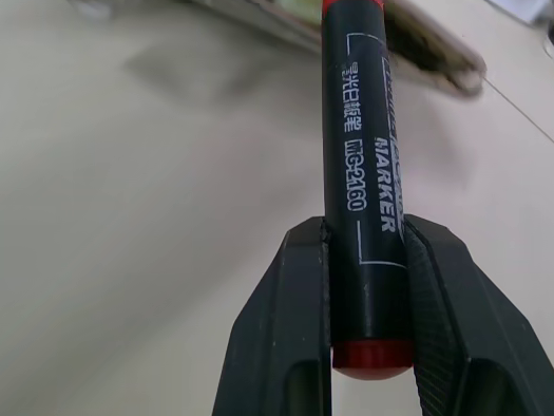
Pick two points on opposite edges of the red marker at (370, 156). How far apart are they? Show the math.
Actual size ≈ 1.7 cm
Edge pixels: (323, 159), (398, 155)
Apparent size = √((398 - 323)² + (159 - 155)²) = 75 px
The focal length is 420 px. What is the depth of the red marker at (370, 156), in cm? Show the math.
Distance = focal length × actual size / apparent size = 420 × 1.7 / 75 = 9.5 cm
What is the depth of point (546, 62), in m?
0.353
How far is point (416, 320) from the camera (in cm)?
7.6
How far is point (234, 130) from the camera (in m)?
0.197
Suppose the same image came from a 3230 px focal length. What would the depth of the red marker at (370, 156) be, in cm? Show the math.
Distance = focal length × actual size / apparent size = 3230 × 1.7 / 75 = 73.2 cm
